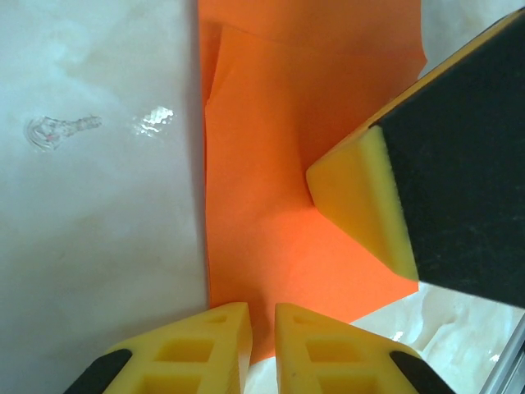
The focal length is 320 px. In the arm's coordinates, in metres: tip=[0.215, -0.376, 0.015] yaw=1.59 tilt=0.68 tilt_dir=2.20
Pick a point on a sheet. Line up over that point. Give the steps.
Sheet: pixel (262, 164)
Spot straight below the gripper: (256, 315)
Gap right in the picture ~ 0.001 m
Gap up in the picture ~ 0.045 m
Picture right, in the arm's axes = (cos(yaw), sin(yaw)) = (cos(1.59), sin(1.59)) = (-0.019, 1.000)
Picture up, in the arm's axes = (-sin(yaw), cos(yaw)) = (-1.000, -0.019)
Move = gap right * picture right + gap up * picture up = 0.001 * (-0.019, 1.000) + 0.045 * (-1.000, -0.019) = (-0.045, 0.000) m
Target = tip + move = (0.215, -0.376) + (-0.045, 0.000) = (0.170, -0.376) m
Distance to move = sqrt((-0.045)**2 + 0.000**2) = 0.045 m
Lined up before the move (within 0.02 m)? 0.045 >= 0.02, so no
